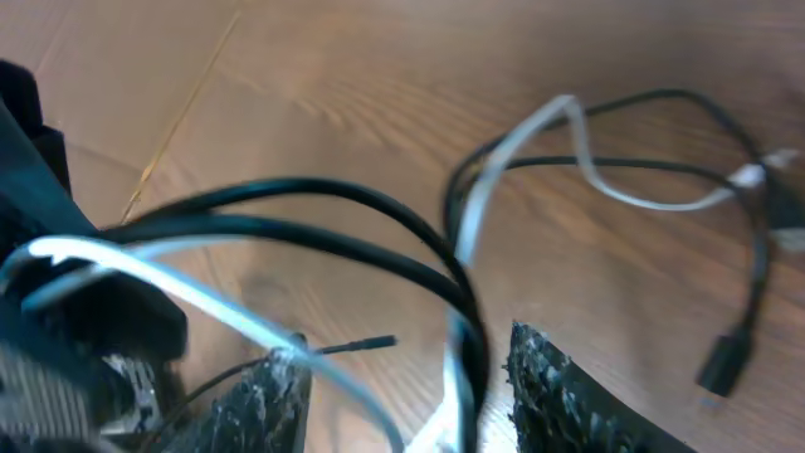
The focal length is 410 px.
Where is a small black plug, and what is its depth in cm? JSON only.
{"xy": [727, 359], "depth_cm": 20.1}
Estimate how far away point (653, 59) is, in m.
0.27
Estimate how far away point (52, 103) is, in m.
0.70
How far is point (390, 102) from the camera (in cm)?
42.7
